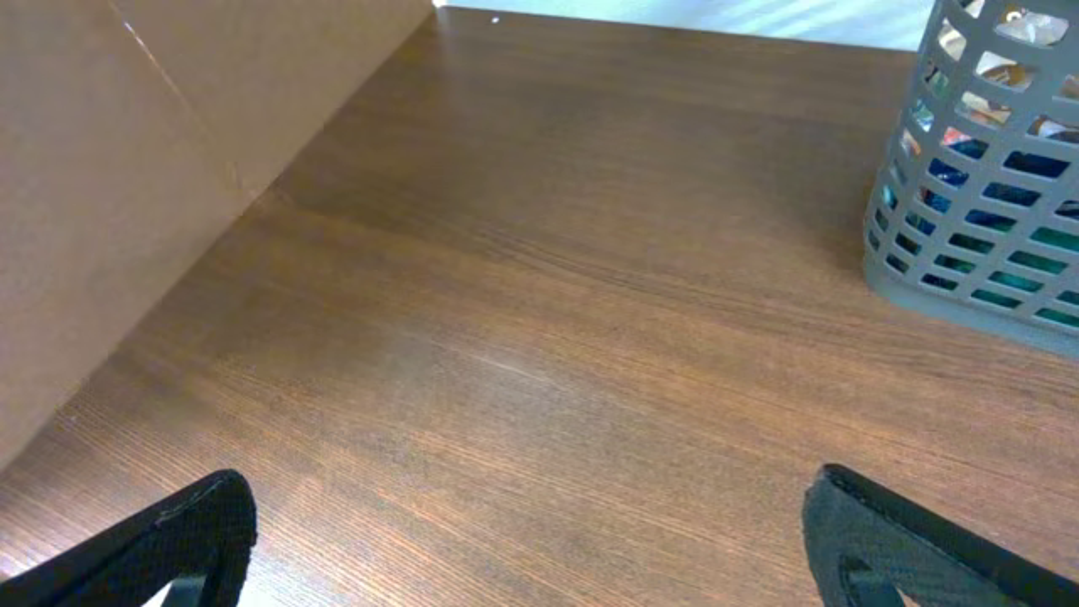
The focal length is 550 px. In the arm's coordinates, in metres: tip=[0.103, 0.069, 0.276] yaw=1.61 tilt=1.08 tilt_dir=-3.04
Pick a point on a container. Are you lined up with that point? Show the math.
Container: at (987, 203)
Spot straight below the gripper: below the image
Error right in the image ~ 0.241 m
Error up in the image ~ 0.204 m
Image right, in the arm's axes = (cos(yaw), sin(yaw)) = (cos(1.61), sin(1.61)) = (-0.039, 0.999)
Image up, in the arm's axes = (-sin(yaw), cos(yaw)) = (-0.999, -0.039)
Move = error right * image right + error up * image up = 0.241 * (-0.039, 0.999) + 0.204 * (-0.999, -0.039) = (-0.213, 0.233) m
Goal = tip + move = (0.103, 0.069) + (-0.213, 0.233) = (-0.110, 0.302) m
Distance to move = sqrt((-0.213)**2 + 0.233**2) = 0.316 m
Lined up (within 0.02 m)? 0.316 >= 0.02, so no
